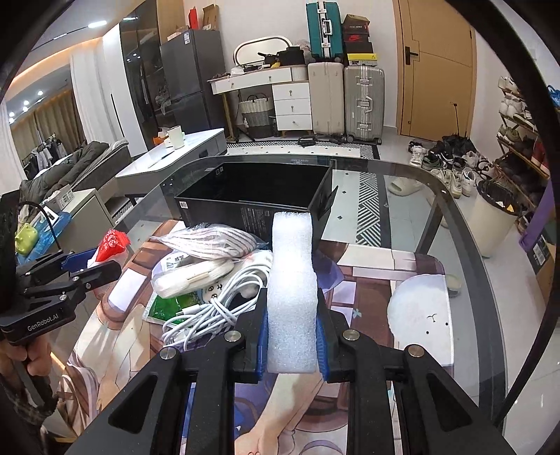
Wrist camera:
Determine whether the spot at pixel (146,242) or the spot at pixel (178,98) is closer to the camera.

the spot at pixel (146,242)

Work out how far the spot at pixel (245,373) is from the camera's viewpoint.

62 mm

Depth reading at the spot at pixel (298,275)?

109 mm

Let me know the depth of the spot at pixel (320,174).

281 mm

